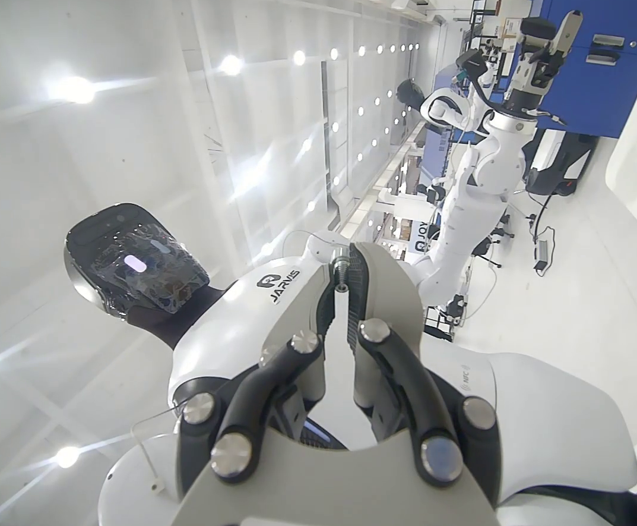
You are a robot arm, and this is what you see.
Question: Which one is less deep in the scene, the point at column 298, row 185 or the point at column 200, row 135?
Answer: The point at column 200, row 135.

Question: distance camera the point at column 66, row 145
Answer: 236 cm.

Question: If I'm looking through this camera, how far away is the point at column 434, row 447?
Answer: 6 cm.

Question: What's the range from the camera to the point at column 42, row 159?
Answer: 226 cm.

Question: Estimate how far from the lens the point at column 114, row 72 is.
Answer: 245 cm.

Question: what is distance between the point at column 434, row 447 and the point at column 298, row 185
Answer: 508 cm.

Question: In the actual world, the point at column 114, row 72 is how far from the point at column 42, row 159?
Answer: 97 cm.

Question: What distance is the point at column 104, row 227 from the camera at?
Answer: 47 cm.

